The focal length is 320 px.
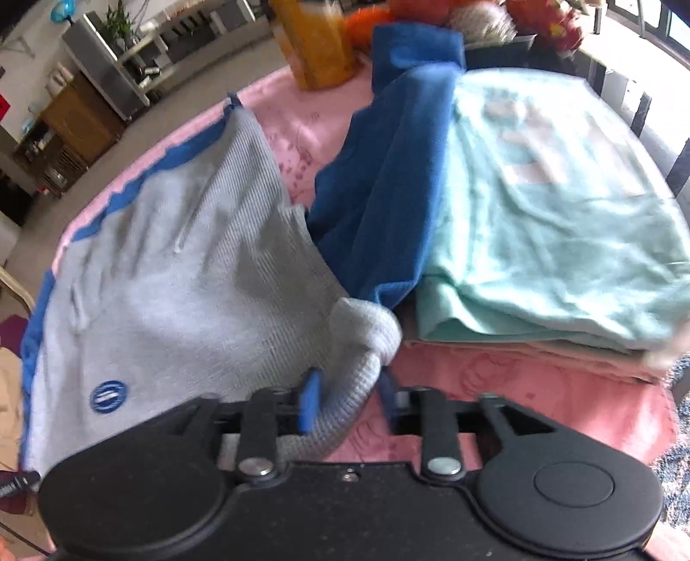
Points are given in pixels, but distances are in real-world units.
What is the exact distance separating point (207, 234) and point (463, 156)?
0.213 m

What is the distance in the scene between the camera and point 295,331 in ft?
0.610

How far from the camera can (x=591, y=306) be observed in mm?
122

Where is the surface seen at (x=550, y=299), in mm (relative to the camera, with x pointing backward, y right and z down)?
(-131, 93, 0)

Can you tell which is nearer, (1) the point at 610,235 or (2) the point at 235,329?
(1) the point at 610,235

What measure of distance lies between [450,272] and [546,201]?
0.073 meters

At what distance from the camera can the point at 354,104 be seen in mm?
303

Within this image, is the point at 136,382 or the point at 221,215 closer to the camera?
the point at 136,382

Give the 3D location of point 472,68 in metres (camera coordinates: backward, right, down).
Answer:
(-0.296, 0.145, -0.279)

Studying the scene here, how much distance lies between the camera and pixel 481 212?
154mm

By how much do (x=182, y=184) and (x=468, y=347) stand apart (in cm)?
33.3

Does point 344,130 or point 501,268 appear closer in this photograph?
point 501,268

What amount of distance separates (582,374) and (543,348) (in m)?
0.043

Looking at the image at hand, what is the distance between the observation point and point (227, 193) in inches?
10.68

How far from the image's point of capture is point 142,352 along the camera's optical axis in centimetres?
20.1

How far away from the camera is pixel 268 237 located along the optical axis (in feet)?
0.738

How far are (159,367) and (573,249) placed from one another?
26.3 centimetres

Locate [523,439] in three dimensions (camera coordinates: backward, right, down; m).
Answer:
(-0.061, 0.039, 0.032)

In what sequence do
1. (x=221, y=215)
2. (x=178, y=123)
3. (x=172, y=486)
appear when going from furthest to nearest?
1. (x=178, y=123)
2. (x=221, y=215)
3. (x=172, y=486)

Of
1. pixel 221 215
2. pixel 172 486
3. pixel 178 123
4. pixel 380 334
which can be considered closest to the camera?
pixel 172 486

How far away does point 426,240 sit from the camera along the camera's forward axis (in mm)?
144

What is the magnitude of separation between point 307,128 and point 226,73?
173.0 cm

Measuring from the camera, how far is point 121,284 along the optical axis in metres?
0.282
